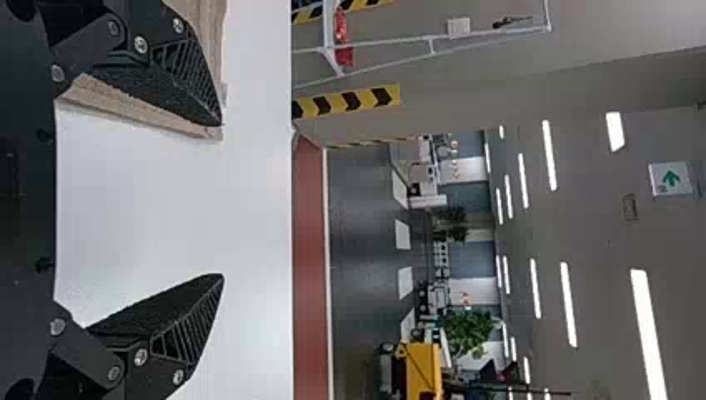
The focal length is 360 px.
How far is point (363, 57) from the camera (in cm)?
219.7
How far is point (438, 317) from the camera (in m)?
8.868
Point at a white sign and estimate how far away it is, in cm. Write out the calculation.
Position in the image: (670, 179)
Edges: (670, 162), (672, 194)
Apparent size = √((672 − 670)² + (194 − 162)²) = 32 px
Physical size ≈ 22.1 cm
Distance from the camera = focal length × physical size ÷ apparent size = 360 × 22.1 ÷ 32 = 248.6 cm
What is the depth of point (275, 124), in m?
0.532
